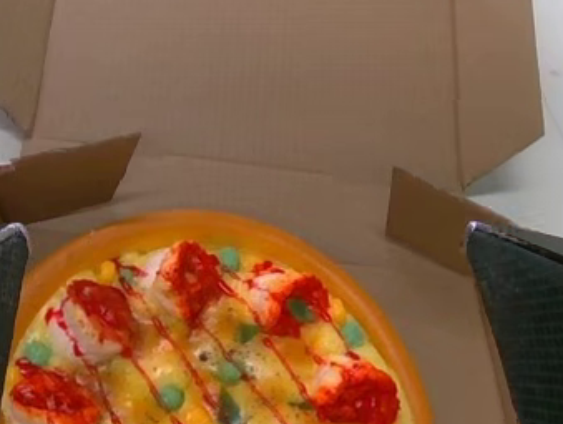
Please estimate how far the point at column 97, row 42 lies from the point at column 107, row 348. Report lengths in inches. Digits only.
6.4
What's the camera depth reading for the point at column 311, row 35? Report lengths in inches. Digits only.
13.7
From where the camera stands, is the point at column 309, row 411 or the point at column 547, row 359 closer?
point at column 547, row 359
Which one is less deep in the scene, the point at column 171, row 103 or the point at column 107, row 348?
point at column 107, row 348
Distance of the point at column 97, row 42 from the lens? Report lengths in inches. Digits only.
12.5
